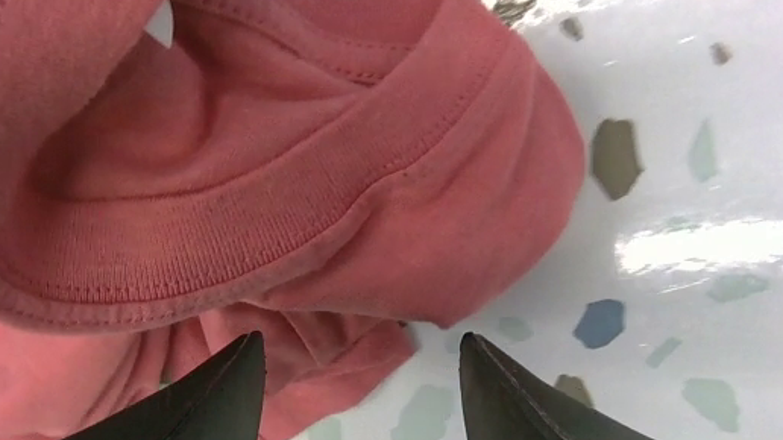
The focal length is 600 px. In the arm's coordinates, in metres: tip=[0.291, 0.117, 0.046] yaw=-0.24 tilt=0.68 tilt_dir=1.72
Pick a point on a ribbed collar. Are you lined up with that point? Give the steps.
Ribbed collar: pixel (249, 208)
Where the gripper would land if lowered straight down: (391, 312)
Error right in the image ≈ -0.022 m
Error up in the image ≈ 0.037 m
Image right, in the arm's axes = (cos(yaw), sin(yaw)) = (cos(-0.24), sin(-0.24)) = (0.971, -0.238)
Image up, in the arm's axes = (-sin(yaw), cos(yaw)) = (0.238, 0.971)
Move = error right · image right + error up · image up = -0.022 · (0.971, -0.238) + 0.037 · (0.238, 0.971) = (-0.013, 0.041) m
Target = tip + move = (0.291, 0.117) + (-0.013, 0.041) = (0.278, 0.158) m
Distance to move = √((-0.013)² + 0.041²) = 0.043 m
Lined up (within 0.02 m)? 0.043 ≥ 0.02, so no
